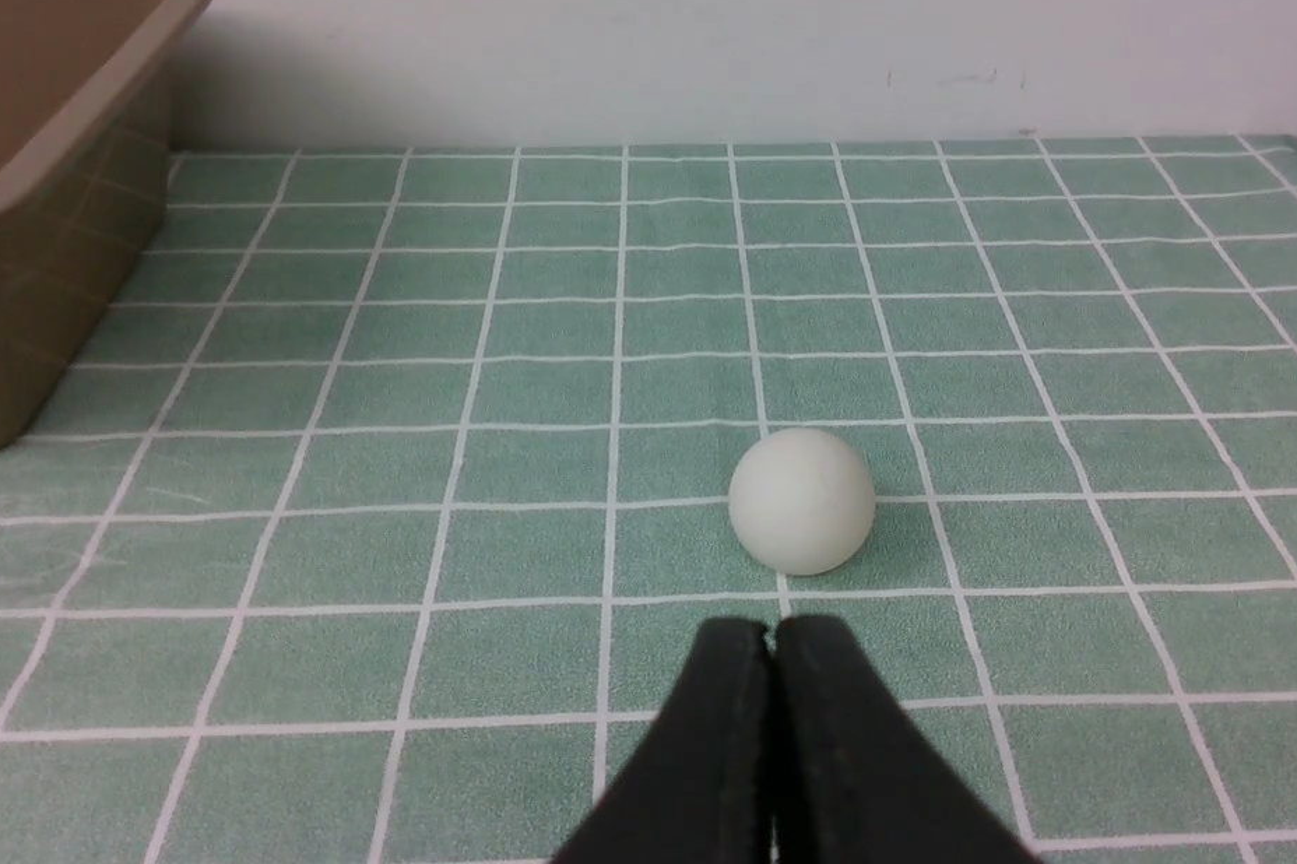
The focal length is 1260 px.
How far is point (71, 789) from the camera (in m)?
0.294
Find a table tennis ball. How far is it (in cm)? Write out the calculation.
Position in the image: (801, 484)
Edge pixels: (801, 428), (801, 575)
Size in the image = 575 - 428 = 147 px
Real size: about 4.1 cm
Distance = focal length * real size / size in the image = 1260 * 4.1 / 147 = 35.1 cm
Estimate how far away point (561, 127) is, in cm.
58.9
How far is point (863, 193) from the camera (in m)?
0.558
